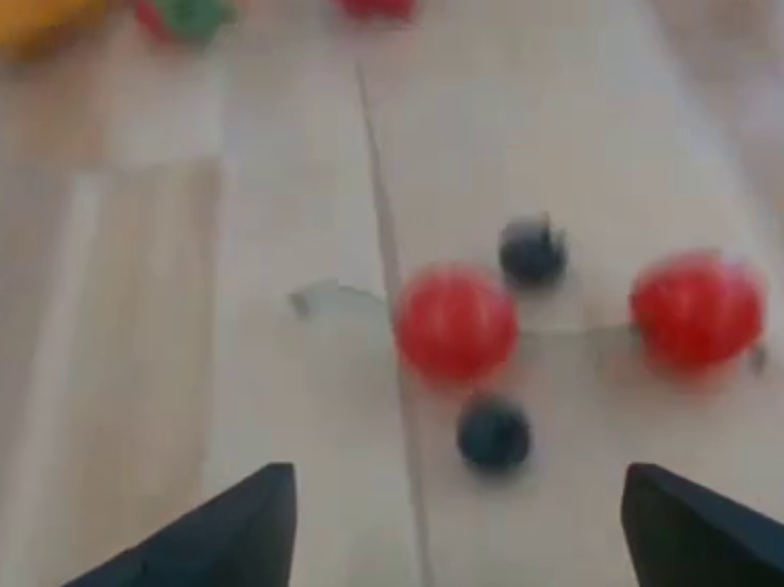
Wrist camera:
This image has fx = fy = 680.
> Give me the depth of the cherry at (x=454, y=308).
About 14.0cm from the camera.
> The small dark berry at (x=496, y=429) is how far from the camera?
Approximately 14.2cm.
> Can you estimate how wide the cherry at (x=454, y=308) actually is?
It's about 2.6cm across.
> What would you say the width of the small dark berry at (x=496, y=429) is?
It's about 1.5cm across.
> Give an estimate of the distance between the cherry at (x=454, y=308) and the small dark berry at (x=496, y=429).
About 2.7cm.
